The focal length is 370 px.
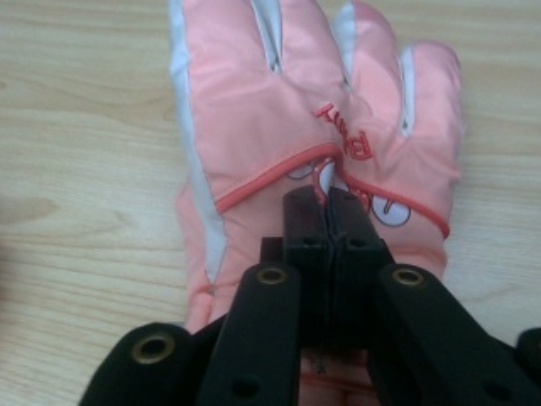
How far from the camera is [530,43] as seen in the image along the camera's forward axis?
0.550 feet

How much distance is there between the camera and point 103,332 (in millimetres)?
134

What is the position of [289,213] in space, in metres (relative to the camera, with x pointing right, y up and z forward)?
(0.005, -0.003, 0.092)

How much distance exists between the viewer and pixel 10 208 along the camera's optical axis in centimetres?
16.4

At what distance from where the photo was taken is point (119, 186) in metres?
0.162

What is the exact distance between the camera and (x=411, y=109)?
126 millimetres

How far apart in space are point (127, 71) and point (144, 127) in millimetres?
41

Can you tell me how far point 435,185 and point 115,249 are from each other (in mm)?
120

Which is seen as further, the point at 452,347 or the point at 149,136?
the point at 149,136

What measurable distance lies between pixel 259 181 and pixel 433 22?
14.0 centimetres

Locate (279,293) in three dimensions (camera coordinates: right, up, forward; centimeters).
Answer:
(0.2, -1.7, 6.7)

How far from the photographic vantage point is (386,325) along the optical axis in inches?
2.63

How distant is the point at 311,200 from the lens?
97 mm

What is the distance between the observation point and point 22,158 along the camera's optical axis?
6.94 inches

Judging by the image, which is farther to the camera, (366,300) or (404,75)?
(404,75)

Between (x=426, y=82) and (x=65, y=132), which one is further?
(x=65, y=132)

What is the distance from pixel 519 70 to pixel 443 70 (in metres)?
0.059

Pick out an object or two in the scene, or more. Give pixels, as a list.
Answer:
- pink glove (296, 102)
